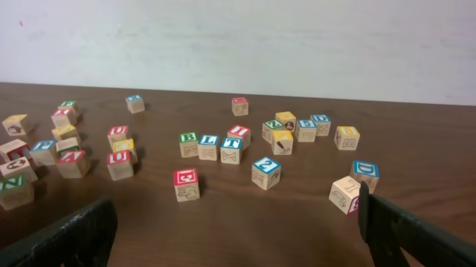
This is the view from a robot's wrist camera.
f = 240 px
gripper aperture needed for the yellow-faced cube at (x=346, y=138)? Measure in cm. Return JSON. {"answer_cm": 3.9}
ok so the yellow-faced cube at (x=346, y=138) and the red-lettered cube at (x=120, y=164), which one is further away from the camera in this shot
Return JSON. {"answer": "yellow-faced cube"}
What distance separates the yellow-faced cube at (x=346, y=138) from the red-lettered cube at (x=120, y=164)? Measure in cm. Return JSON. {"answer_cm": 35.6}
